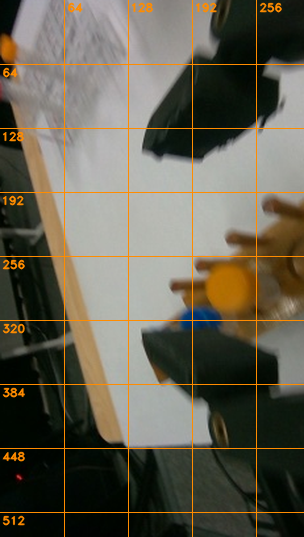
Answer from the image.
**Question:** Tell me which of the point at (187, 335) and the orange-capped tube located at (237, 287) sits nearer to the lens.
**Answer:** The point at (187, 335)

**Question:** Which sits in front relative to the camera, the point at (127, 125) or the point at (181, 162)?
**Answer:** The point at (181, 162)

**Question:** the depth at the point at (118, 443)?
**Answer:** About 1.408 m

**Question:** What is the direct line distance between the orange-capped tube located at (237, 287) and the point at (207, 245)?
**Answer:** About 0.161 m

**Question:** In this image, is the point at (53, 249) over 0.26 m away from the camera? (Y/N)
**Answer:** Y

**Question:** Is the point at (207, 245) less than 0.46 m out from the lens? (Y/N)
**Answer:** Y

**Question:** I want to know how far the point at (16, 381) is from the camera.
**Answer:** About 1.929 m

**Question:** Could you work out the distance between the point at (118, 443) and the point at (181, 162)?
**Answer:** About 1.493 m

